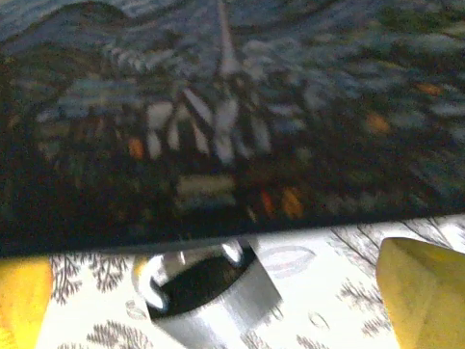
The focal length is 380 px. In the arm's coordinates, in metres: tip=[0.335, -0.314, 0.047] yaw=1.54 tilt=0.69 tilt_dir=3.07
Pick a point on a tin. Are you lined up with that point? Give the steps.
Tin: pixel (222, 65)
Where the gripper would land, going straight down: (213, 259)
Offset right in the picture: about 0.000 m
Offset up in the picture: about 0.034 m
Picture right, in the arm's axes = (cos(yaw), sin(yaw)) = (cos(1.54), sin(1.54)) = (0.031, 1.000)
Picture up, in the arm's axes = (-sin(yaw), cos(yaw)) = (-1.000, 0.031)
Move = offset right * picture right + offset up * picture up = 0.000 * (0.031, 1.000) + 0.034 * (-1.000, 0.031) = (-0.034, 0.001) m
Goal = tip + move = (0.335, -0.314) + (-0.034, 0.001) = (0.301, -0.313) m
Length of the move = sqrt((-0.034)^2 + 0.001^2) = 0.034 m
Lined up (within 0.02 m)? 0.034 >= 0.02, so no
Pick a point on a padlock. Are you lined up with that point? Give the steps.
Padlock: pixel (205, 288)
Where the gripper would land, going straight down: (213, 259)
Offset right in the picture: about -0.002 m
Offset up in the picture: about -0.007 m
Picture right, in the arm's axes = (cos(yaw), sin(yaw)) = (cos(1.54), sin(1.54)) = (0.031, 1.000)
Picture up, in the arm's axes = (-sin(yaw), cos(yaw)) = (-1.000, 0.031)
Move = offset right * picture right + offset up * picture up = -0.002 * (0.031, 1.000) + (-0.007) * (-1.000, 0.031) = (0.007, -0.002) m
Goal = tip + move = (0.335, -0.314) + (0.007, -0.002) = (0.342, -0.316) m
Length of the move = sqrt(0.007^2 + (-0.002)^2) = 0.007 m
Lined up (within 0.02 m)? 0.007 < 0.02, so yes
